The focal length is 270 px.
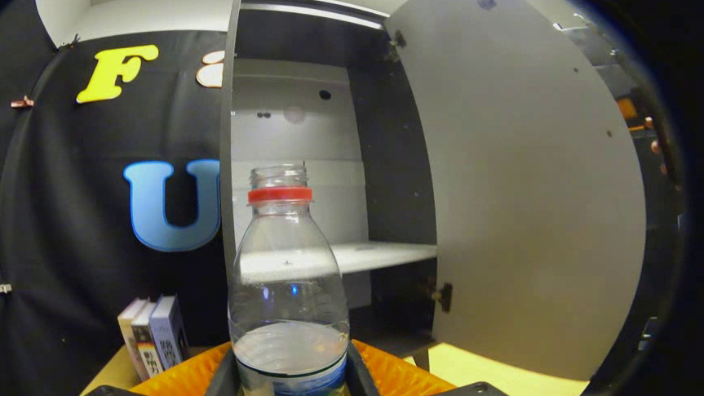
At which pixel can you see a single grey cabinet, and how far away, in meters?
[325,168], 0.645 meters

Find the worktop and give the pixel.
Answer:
[520,383]

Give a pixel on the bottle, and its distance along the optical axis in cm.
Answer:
(290,315), 9.5 cm

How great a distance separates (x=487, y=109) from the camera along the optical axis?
34.3 cm

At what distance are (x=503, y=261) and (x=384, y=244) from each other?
283mm

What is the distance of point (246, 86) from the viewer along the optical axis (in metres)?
0.596

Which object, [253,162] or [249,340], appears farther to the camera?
[253,162]

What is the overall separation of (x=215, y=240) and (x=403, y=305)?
52.2 centimetres

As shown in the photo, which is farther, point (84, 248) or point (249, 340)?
point (84, 248)

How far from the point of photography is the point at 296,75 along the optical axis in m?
0.670

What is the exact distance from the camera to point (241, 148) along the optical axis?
561 mm

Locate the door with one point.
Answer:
(529, 184)

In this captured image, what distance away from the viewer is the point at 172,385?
0.206 feet

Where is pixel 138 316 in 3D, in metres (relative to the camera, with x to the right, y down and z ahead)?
(-0.325, 0.211, 0.265)

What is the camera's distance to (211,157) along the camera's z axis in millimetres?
672

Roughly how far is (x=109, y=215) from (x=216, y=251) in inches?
13.56

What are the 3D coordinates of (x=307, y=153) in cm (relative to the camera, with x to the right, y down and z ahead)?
(-10.8, -12.8, 63.4)

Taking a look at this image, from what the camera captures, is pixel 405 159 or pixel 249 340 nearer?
pixel 249 340

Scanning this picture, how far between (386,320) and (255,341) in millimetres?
503

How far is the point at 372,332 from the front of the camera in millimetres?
465

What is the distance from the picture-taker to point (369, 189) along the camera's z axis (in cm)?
67.3
